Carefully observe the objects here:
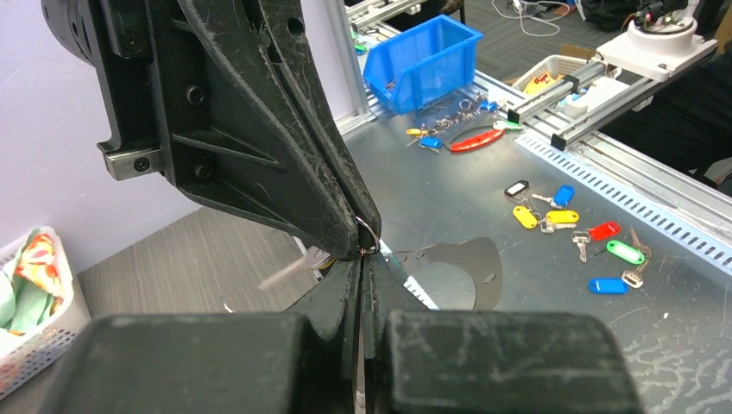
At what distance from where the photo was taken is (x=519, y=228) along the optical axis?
604 mm

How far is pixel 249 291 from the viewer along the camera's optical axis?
64.3cm

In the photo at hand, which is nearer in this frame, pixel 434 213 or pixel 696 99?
pixel 434 213

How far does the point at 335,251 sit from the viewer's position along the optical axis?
12.4cm

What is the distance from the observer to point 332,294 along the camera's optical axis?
3.69 inches

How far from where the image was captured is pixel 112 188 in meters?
0.731

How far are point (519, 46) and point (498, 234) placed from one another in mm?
2338

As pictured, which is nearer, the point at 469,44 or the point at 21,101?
the point at 21,101

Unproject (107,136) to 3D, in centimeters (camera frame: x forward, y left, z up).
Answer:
(67.5, 47.2, 13.3)

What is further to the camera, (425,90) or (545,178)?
(425,90)

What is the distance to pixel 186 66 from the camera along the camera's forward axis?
0.417 ft

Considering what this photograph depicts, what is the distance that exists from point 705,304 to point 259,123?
23.79 inches

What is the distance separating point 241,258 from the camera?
69.6 cm

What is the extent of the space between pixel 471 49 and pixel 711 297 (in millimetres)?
626

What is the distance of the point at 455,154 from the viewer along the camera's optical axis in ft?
2.456

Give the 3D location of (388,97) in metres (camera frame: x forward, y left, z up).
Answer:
(0.841, -0.052, 0.254)

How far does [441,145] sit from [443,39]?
1.094ft
